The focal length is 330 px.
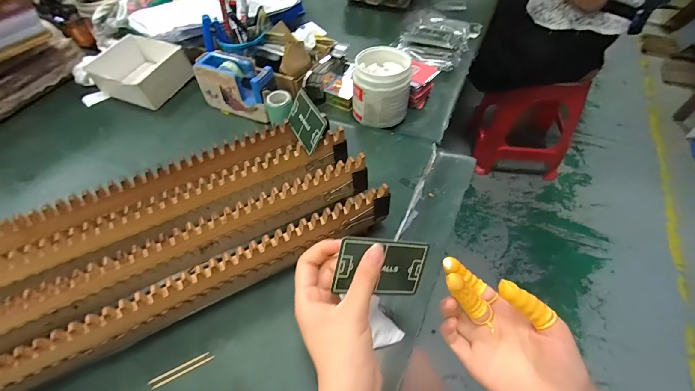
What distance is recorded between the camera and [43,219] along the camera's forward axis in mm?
376

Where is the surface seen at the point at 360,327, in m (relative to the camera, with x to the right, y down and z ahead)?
(0.010, 0.101, 0.250)

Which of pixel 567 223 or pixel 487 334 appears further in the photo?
pixel 567 223

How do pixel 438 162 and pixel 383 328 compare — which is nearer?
pixel 383 328

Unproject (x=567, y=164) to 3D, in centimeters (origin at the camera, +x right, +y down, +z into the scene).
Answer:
(93.8, -13.0, 140.0)

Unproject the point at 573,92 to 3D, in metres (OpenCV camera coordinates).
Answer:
(0.742, -0.338, 1.078)

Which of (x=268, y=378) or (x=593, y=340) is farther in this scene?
(x=593, y=340)

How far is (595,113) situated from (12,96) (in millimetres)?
1985

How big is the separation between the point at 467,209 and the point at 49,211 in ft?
4.233

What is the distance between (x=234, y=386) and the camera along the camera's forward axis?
1.068ft

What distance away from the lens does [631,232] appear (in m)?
1.196

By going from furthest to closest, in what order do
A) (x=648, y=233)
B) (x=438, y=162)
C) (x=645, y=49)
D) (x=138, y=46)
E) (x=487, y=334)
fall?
(x=645, y=49), (x=648, y=233), (x=138, y=46), (x=438, y=162), (x=487, y=334)

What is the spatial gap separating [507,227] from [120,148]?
1249 millimetres

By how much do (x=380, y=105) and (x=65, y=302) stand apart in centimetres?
47.0

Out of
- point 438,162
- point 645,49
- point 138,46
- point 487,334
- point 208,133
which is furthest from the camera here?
point 645,49

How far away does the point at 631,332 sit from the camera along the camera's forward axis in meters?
1.032

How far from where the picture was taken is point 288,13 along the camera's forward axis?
0.843 m

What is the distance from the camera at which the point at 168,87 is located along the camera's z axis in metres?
0.598

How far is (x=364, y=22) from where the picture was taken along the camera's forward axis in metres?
0.836

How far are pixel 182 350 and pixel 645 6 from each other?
1256 millimetres

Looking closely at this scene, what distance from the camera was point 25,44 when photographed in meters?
0.582

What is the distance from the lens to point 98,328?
302 millimetres

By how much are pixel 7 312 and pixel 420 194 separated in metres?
0.468
